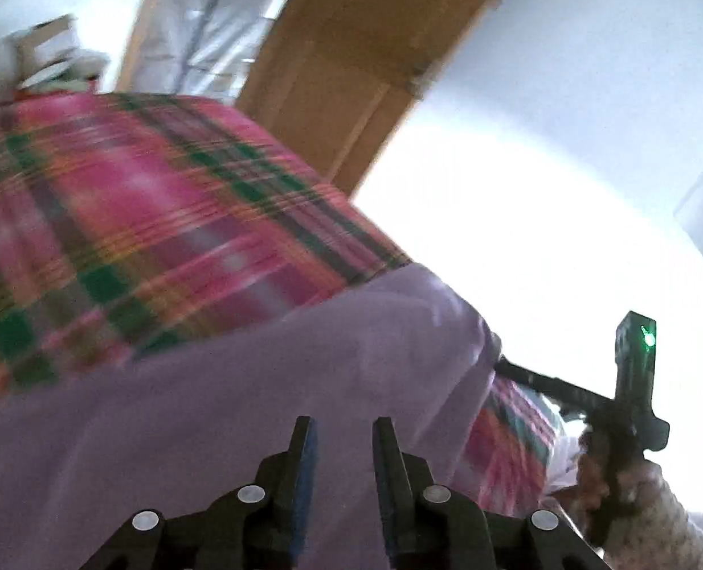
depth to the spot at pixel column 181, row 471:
12.2 cm.
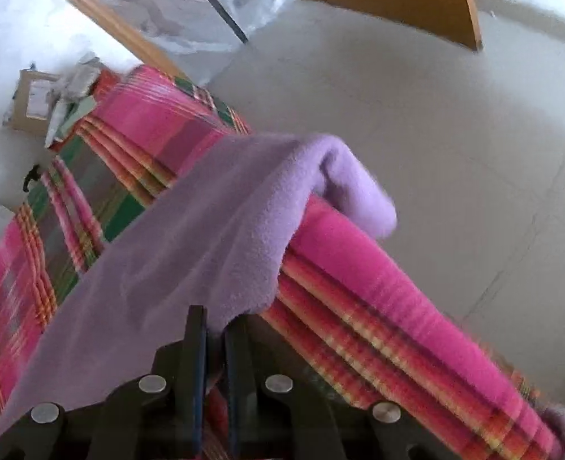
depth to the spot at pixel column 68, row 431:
5.7 cm.
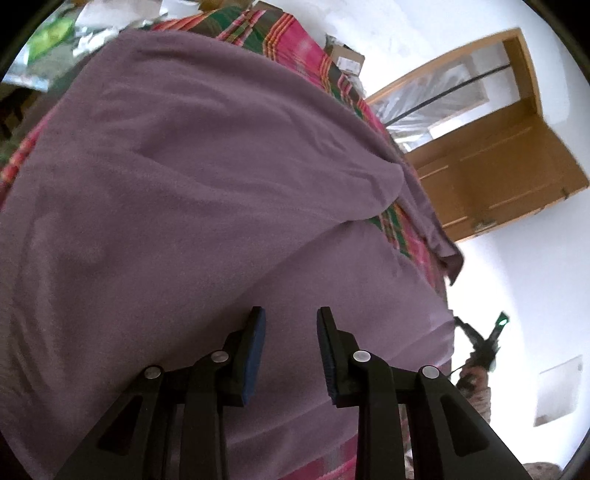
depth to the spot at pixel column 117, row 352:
6.4 cm.
